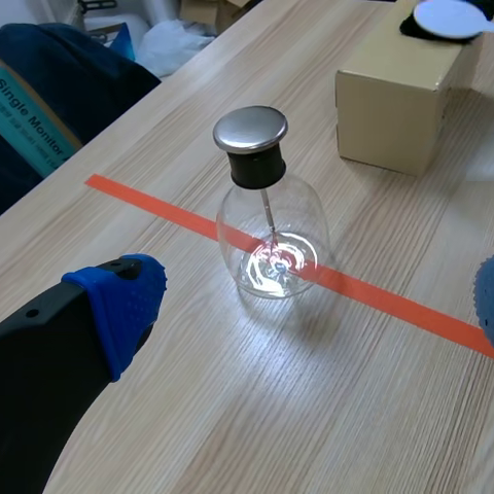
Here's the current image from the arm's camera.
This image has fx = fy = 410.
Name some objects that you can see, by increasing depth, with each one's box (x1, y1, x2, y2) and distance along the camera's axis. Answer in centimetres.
clear glass bottle: [213, 106, 329, 298]; 30.5 cm
beige cardboard box: [336, 0, 481, 175]; 36.7 cm
white plastic bag: [136, 20, 213, 77]; 218.7 cm

